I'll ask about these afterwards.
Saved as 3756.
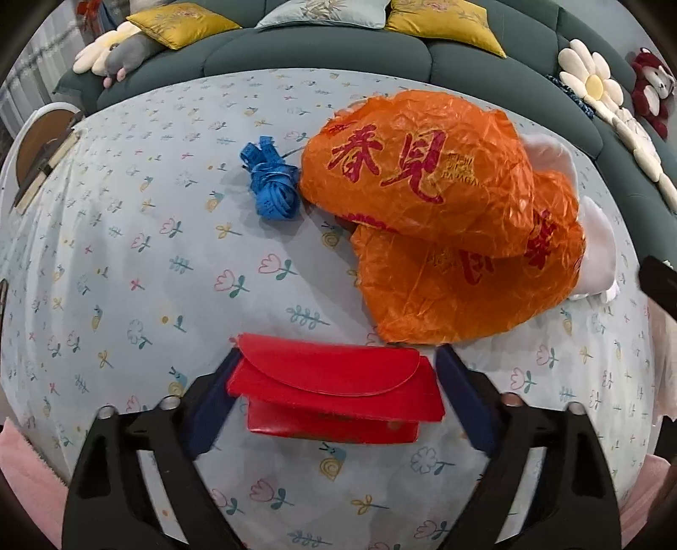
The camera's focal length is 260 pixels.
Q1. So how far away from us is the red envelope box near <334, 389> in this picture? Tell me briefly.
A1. Around 9.1 centimeters.

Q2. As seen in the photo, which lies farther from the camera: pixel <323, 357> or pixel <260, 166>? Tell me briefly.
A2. Pixel <260, 166>.

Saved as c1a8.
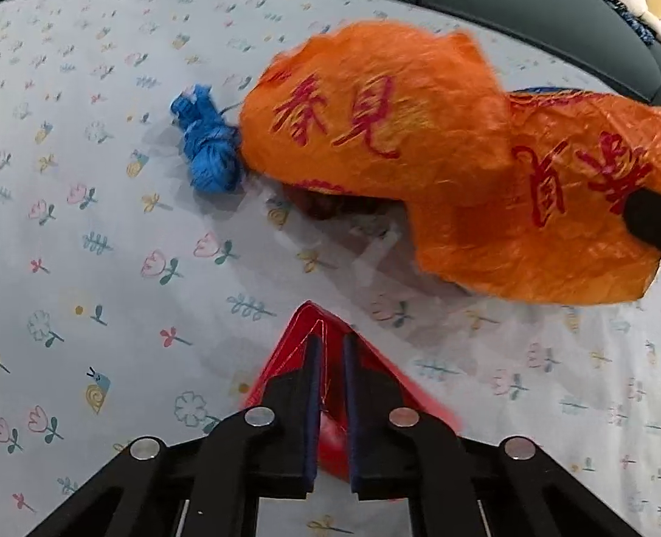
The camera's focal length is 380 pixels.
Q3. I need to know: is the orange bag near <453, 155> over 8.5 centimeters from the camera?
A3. yes

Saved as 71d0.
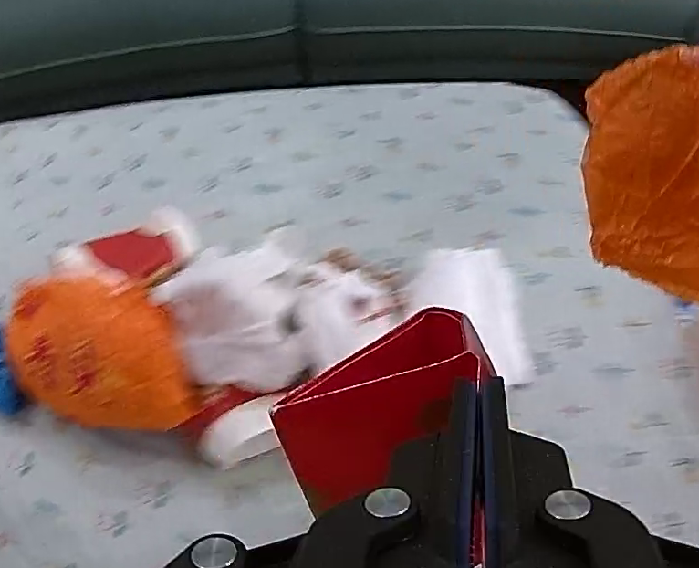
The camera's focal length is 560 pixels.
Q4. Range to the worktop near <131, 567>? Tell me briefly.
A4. Somewhere near 26.7 centimeters.

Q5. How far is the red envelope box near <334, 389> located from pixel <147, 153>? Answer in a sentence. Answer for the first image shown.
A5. That's roughly 30.9 centimeters.

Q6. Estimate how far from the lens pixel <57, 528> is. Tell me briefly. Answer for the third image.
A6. About 27.7 centimeters from the camera.

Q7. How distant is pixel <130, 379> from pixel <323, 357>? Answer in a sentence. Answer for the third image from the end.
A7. My estimate is 13.6 centimeters.

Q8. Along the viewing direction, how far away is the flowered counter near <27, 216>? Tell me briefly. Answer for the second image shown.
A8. 17.8 centimeters from the camera.

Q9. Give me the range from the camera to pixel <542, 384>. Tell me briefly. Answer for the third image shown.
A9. Close to 32.0 centimeters.

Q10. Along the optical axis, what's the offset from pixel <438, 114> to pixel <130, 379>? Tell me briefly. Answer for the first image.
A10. Just about 2.1 centimeters.

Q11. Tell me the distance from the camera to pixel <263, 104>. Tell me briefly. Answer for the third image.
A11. Somewhere near 47.6 centimeters.

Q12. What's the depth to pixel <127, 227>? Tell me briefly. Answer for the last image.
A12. Somewhere near 40.1 centimeters.

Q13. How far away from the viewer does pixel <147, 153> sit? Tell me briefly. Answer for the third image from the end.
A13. Estimated at 21.3 centimeters.

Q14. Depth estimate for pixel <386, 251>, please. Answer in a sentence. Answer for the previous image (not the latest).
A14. The depth is 20.4 centimeters.

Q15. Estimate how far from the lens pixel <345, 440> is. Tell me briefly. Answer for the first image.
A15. Maybe 10.8 centimeters.

